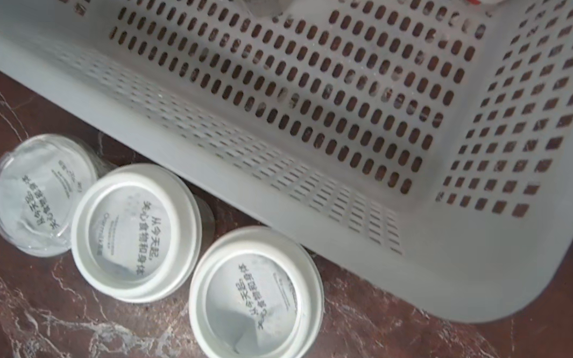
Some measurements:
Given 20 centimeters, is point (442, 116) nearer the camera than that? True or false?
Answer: false
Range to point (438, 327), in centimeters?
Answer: ~24.4 centimeters
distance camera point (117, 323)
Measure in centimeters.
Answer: ~27.4 centimeters
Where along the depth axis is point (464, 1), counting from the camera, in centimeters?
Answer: ~24.4 centimeters
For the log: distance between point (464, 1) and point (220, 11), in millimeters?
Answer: ~171 millimeters
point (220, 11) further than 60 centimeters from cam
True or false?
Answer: false
